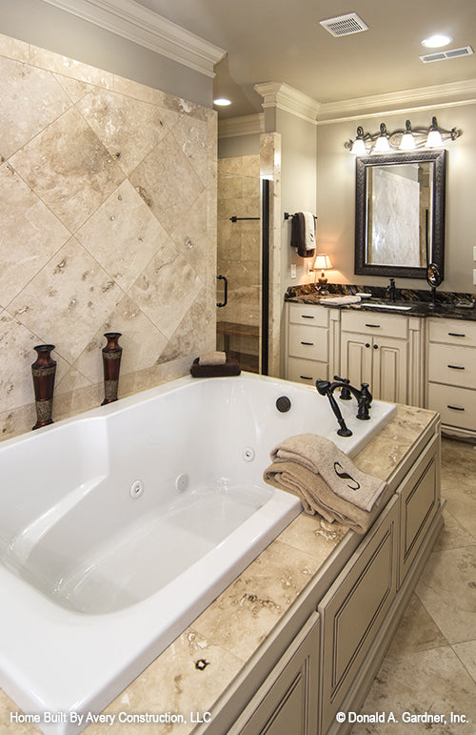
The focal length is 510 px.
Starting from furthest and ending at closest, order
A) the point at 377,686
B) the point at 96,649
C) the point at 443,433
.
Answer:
1. the point at 443,433
2. the point at 377,686
3. the point at 96,649

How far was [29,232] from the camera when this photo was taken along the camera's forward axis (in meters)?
2.15

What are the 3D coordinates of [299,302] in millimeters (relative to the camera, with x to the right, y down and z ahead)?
(526, -555, 4344)

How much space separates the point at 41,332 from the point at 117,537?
3.19ft

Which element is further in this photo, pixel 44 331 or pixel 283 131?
pixel 283 131

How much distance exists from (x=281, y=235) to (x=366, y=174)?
3.18 ft

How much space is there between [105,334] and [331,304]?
219cm

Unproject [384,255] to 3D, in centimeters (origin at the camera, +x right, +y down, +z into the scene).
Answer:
(128, -98, 444)

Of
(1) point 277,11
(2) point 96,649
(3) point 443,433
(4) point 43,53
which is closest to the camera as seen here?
(2) point 96,649

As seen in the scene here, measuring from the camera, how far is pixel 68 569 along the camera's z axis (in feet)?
6.58

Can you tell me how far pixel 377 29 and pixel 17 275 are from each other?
2.40 metres

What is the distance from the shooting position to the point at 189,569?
1.33 metres

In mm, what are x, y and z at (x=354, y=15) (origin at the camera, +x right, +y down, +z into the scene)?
(616, -1856, 2680)

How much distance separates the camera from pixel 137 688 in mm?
1014

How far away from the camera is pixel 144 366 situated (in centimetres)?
286

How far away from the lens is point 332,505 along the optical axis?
5.24 ft

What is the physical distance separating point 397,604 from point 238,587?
0.97 m

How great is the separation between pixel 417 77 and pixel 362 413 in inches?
110

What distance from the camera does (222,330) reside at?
4379 mm

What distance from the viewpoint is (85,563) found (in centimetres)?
208

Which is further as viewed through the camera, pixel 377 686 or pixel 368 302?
pixel 368 302

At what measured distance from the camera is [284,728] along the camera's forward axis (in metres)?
1.18

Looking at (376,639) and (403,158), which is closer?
(376,639)
